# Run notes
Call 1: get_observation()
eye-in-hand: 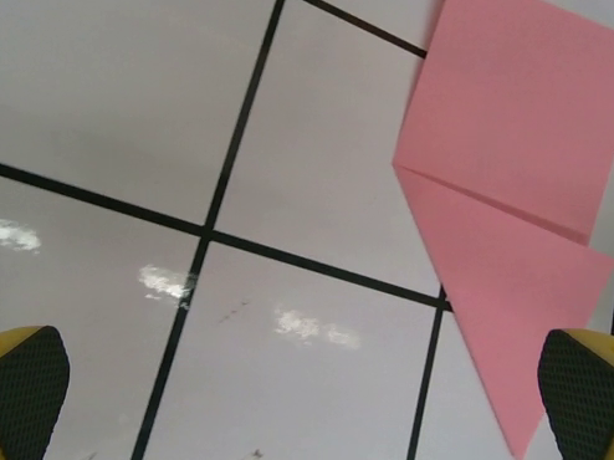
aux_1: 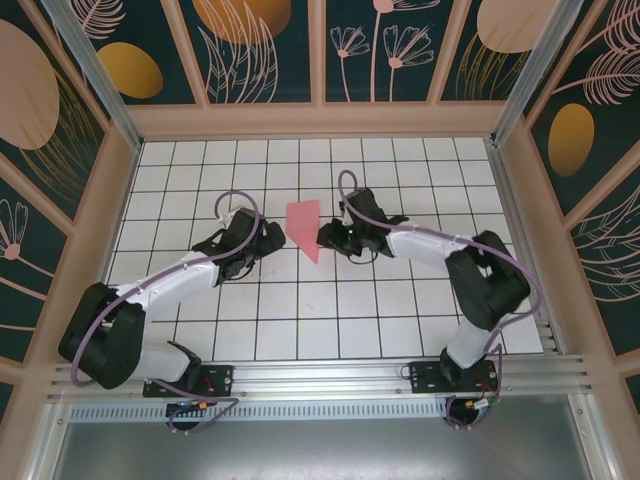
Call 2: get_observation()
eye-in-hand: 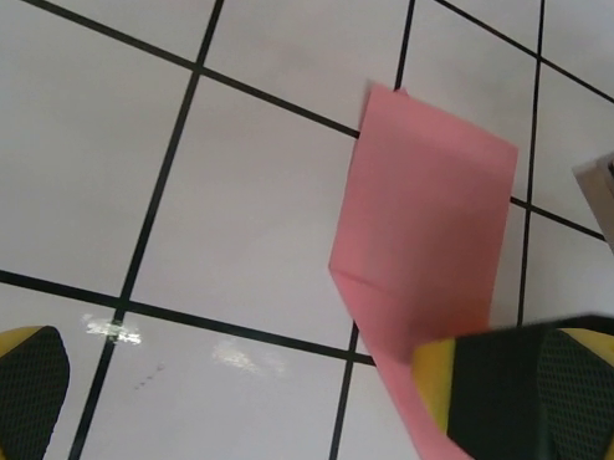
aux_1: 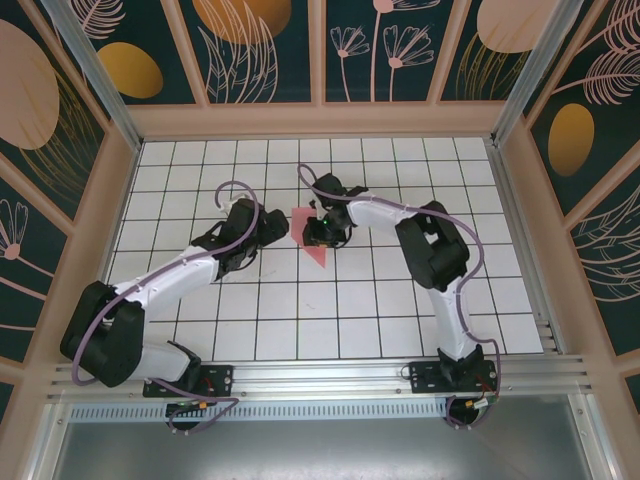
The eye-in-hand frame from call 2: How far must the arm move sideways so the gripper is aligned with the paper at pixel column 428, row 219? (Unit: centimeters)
right 6.4 cm
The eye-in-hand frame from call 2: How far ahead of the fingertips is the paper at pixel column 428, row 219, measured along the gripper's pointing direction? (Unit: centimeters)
roughly 14.3 cm
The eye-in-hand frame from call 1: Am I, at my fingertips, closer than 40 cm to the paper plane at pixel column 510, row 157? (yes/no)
yes
